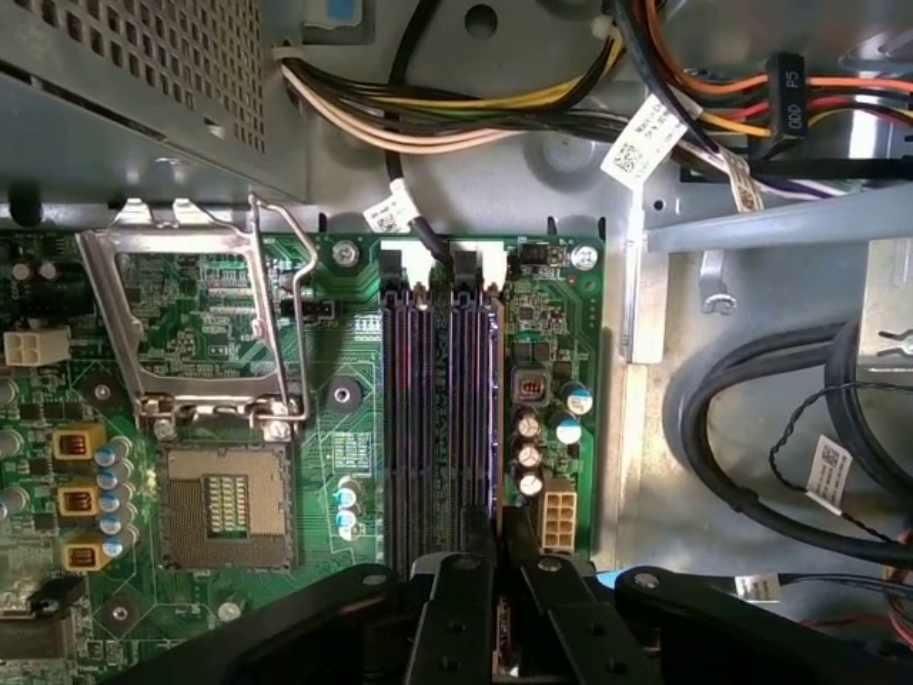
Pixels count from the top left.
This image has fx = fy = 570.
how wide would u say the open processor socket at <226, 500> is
About 41 mm.

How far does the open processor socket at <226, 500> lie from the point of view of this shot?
About 179 mm.

